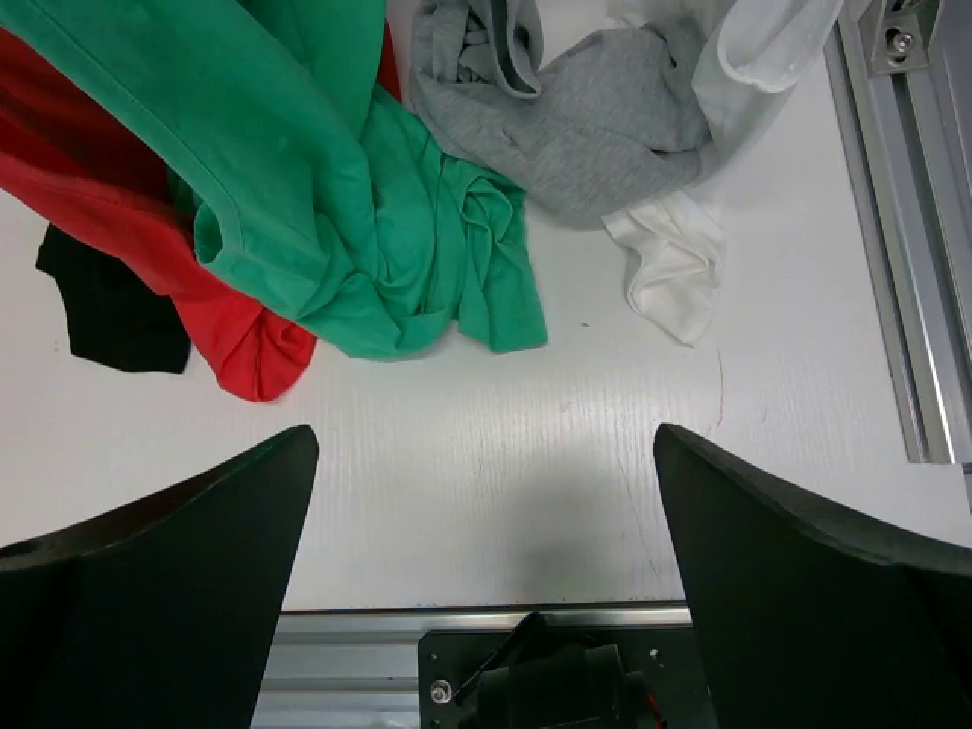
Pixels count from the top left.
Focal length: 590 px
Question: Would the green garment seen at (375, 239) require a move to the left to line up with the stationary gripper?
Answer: no

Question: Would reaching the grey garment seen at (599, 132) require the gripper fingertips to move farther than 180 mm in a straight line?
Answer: yes

